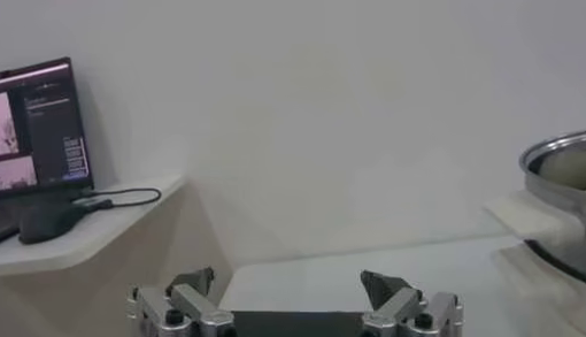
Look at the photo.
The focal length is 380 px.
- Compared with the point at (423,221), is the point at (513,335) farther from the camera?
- no
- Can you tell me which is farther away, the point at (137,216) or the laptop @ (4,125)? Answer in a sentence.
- It's the laptop @ (4,125).
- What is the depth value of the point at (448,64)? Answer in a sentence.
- I'd say 633 mm.
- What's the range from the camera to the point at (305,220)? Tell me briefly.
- Around 716 mm.
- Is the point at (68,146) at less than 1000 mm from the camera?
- yes
